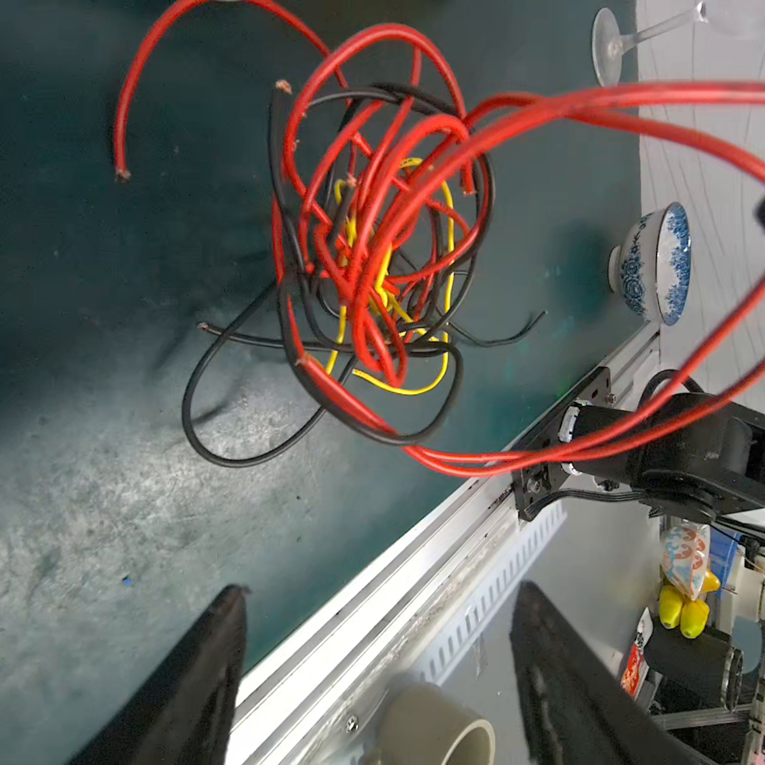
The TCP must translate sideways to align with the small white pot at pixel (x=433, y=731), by 3 centimeters to the right.
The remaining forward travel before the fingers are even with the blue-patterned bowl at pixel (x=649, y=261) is 34 centimeters.
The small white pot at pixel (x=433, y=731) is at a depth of 25 centimeters.
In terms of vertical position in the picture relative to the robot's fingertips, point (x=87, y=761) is further down.
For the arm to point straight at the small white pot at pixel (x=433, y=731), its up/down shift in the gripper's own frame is 20 centimeters down.
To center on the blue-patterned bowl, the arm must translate right.
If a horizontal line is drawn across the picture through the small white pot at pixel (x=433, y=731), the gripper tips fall above it.
